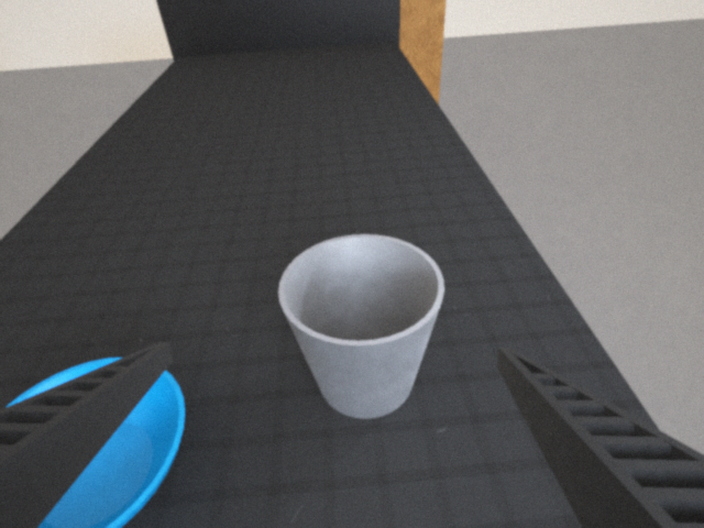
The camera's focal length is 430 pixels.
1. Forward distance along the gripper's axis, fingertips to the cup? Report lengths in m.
0.159
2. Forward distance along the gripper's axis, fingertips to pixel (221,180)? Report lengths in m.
0.403
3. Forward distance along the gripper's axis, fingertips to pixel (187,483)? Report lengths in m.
0.080
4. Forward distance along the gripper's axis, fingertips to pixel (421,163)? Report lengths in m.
0.425
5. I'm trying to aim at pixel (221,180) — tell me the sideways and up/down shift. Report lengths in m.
left: 0.166, then up: 0.036
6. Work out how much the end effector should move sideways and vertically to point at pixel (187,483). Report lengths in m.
left: 0.089, then down: 0.117
